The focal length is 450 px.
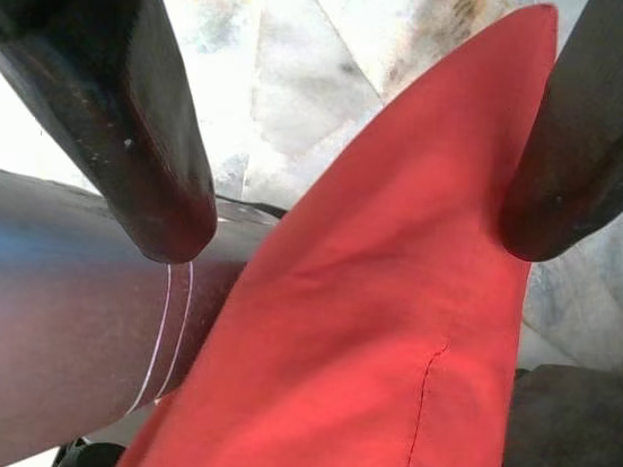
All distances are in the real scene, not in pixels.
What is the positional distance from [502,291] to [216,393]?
64mm

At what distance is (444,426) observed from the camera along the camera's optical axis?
0.079m

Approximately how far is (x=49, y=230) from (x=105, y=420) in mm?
69

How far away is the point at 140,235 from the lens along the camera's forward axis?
0.086 metres

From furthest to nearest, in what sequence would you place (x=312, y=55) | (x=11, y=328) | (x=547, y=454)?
1. (x=312, y=55)
2. (x=547, y=454)
3. (x=11, y=328)

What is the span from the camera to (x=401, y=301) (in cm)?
8.9

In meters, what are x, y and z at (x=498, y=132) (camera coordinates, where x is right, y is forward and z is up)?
(0.040, 0.095, 0.022)

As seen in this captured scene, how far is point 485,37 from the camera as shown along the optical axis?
12.0 centimetres

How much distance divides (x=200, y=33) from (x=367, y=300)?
2.235 ft

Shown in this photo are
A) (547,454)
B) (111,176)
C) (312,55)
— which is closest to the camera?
(111,176)

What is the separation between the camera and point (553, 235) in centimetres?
8.2

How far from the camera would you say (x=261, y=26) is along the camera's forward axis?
2.212 feet

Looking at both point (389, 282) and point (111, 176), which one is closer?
point (111, 176)

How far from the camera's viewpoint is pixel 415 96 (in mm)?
111

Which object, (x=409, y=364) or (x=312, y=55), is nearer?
(x=409, y=364)

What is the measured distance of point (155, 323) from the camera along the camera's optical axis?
0.508 ft

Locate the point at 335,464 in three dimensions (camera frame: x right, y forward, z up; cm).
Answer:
(0.4, 7.8, -4.2)

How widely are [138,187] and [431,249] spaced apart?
57 mm

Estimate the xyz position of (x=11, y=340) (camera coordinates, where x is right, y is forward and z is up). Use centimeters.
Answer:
(-7.8, 11.6, -2.8)

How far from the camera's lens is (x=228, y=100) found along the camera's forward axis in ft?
2.209

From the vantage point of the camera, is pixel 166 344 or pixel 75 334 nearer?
pixel 75 334

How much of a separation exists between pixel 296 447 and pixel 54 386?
8.5cm

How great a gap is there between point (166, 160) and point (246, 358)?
4.6 cm
